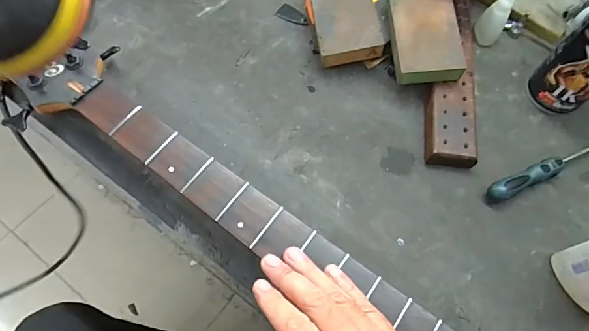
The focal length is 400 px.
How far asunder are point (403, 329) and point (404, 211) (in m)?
0.124

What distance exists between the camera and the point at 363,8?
0.457 m

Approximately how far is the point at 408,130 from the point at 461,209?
102 mm

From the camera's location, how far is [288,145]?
0.431m

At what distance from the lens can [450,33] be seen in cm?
44.2

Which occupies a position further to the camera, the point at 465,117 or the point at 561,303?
the point at 465,117

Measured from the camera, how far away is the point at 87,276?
3.380ft

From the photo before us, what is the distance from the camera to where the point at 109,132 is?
36.8 centimetres

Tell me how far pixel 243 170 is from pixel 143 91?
150mm

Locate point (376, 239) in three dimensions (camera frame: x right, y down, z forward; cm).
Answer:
(8.1, 7.4, 39.3)

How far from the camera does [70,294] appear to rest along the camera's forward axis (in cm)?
102.4

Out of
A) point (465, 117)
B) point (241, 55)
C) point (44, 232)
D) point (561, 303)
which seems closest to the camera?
point (561, 303)

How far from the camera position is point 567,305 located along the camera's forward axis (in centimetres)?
37.2

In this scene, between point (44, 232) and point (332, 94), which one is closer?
point (332, 94)

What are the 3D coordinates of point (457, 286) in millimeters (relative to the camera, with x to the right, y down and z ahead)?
(154, 115, 375)

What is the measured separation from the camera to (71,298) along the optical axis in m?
1.021

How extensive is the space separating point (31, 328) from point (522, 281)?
61.3cm

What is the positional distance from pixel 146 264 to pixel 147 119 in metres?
0.810

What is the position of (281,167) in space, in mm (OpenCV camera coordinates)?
(-14, 2, 420)

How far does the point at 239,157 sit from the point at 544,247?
32.1cm

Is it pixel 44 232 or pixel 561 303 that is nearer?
pixel 561 303

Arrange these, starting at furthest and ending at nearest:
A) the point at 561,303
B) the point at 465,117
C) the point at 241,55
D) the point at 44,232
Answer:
the point at 44,232 → the point at 241,55 → the point at 465,117 → the point at 561,303

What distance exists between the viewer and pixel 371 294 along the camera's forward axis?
329 mm
